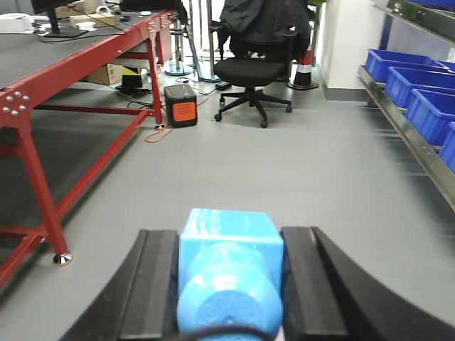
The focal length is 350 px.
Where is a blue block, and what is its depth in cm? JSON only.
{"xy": [227, 285], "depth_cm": 8.3}
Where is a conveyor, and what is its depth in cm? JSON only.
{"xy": [414, 136], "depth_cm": 179.4}
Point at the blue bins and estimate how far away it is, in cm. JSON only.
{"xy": [419, 93], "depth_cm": 184.9}
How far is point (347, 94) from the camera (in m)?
3.094
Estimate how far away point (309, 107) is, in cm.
301.7
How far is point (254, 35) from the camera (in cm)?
277.1
